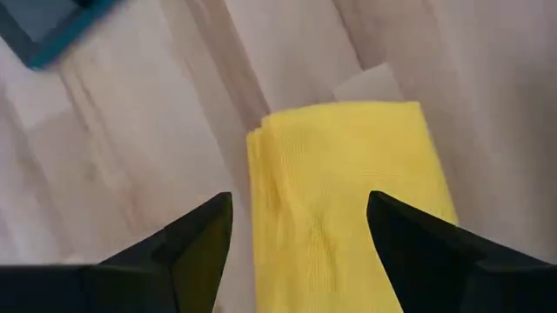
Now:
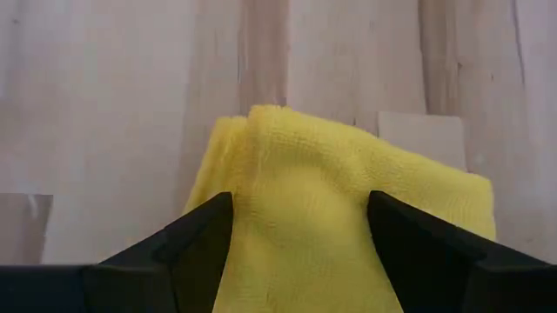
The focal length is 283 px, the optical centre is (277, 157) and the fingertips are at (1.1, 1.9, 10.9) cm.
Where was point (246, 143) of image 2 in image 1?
[268, 143]
